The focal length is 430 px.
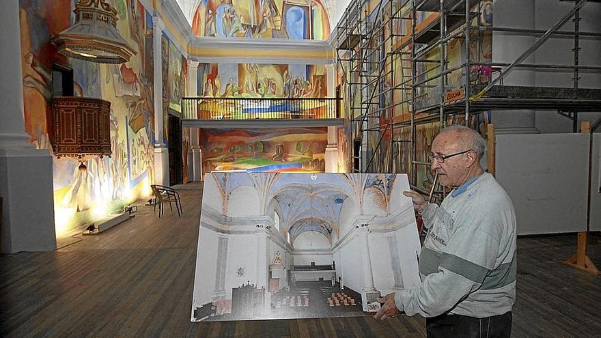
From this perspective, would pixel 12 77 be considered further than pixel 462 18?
No

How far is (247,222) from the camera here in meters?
3.19

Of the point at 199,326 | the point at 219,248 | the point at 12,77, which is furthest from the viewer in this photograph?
the point at 12,77

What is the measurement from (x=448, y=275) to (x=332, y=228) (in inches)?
54.7

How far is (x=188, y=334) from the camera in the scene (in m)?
3.80

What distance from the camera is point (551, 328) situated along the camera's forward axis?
383 cm

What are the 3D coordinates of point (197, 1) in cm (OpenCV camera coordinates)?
(-492, -799, 2044)

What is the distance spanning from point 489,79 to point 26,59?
762cm

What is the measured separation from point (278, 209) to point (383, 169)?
10.3m

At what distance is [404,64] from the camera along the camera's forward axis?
11375mm

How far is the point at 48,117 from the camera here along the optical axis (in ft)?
24.7

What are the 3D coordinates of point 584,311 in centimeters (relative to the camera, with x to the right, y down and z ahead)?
(276, 139, 418)

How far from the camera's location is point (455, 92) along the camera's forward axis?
243 inches

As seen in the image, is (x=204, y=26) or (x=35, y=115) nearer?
(x=35, y=115)

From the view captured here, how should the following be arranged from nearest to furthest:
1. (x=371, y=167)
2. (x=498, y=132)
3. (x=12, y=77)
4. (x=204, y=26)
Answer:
(x=12, y=77)
(x=498, y=132)
(x=371, y=167)
(x=204, y=26)

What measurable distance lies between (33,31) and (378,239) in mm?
6929

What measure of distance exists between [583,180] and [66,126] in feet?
27.2

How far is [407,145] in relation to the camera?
37.9 ft

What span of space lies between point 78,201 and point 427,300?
326 inches

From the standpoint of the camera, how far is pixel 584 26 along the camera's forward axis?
327 inches

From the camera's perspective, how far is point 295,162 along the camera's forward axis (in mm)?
21766

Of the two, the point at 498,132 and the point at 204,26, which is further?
the point at 204,26

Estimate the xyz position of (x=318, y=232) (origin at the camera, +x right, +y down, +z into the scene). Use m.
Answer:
(0.14, 0.49, 3.31)
